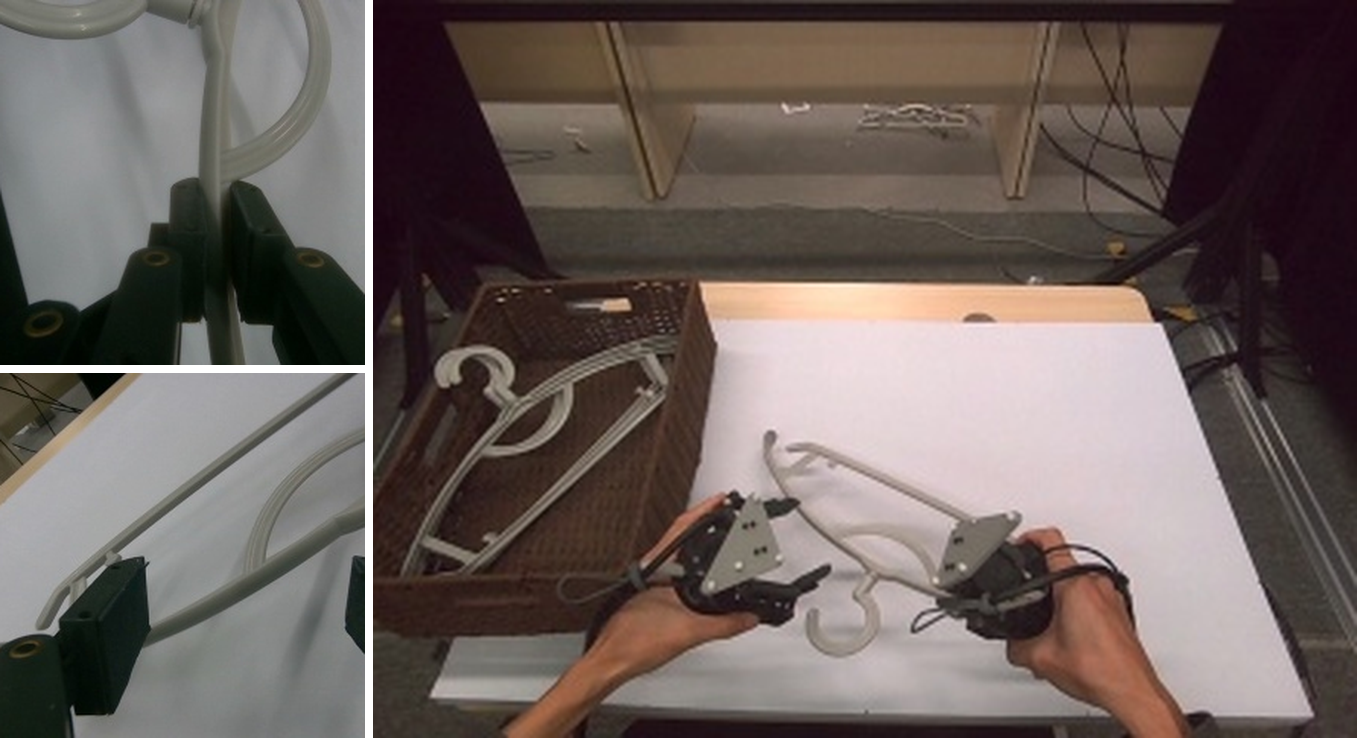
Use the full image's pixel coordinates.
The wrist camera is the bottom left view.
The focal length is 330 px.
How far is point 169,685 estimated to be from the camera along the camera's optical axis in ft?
0.61

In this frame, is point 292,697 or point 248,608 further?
point 248,608

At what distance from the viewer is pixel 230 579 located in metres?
0.21

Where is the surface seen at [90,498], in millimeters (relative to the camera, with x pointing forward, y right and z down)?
(341, -90, -57)

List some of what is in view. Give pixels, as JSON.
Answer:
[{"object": "hanger", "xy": [310, 545]}]

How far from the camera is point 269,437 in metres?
0.29

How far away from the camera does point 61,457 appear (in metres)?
0.43

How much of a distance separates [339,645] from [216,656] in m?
0.07

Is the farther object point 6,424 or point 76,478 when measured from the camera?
point 6,424

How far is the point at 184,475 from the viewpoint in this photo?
0.30 meters

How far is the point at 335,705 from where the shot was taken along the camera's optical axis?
14.6cm

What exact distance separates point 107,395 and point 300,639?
520 millimetres

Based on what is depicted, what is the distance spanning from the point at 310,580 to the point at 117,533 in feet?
0.55

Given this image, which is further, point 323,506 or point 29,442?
point 29,442

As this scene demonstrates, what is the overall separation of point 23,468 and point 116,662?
47.8 centimetres

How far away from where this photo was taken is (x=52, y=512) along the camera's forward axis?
1.150ft

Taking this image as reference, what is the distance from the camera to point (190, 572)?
0.23m

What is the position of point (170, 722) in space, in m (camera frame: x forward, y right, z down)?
(0.173, -0.006, 0.087)
